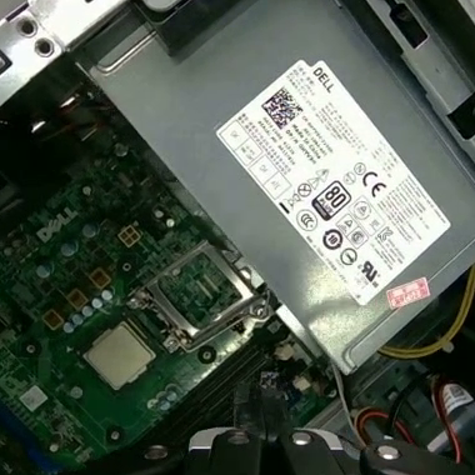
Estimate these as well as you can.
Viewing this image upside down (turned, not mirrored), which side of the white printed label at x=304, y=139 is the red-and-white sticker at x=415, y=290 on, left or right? Left.
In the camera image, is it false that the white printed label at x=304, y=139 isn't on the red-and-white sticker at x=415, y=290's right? No.
